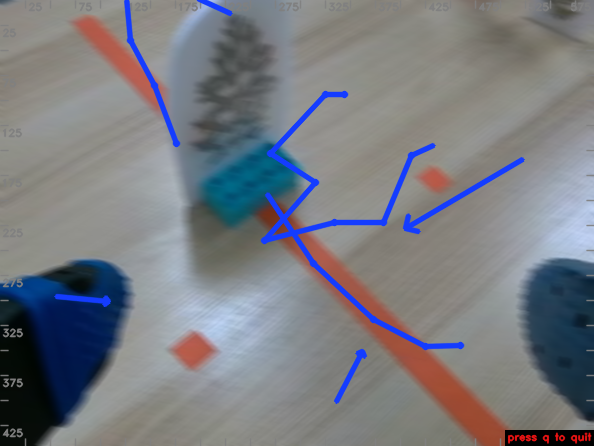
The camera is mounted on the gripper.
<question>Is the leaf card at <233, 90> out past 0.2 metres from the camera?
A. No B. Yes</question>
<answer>B</answer>
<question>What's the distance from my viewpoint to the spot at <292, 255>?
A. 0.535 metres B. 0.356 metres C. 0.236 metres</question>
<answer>B</answer>
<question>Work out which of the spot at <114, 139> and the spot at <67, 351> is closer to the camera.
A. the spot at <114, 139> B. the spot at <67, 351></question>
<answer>B</answer>
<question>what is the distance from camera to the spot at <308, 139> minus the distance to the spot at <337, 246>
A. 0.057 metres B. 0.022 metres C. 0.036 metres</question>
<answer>A</answer>
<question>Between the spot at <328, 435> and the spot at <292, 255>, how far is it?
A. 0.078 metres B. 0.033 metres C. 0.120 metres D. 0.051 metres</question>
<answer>C</answer>
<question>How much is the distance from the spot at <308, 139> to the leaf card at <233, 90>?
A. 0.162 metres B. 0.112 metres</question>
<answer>B</answer>
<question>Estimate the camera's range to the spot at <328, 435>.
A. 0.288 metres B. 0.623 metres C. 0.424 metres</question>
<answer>A</answer>
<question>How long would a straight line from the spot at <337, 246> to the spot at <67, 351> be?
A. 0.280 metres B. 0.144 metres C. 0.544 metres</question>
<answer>A</answer>
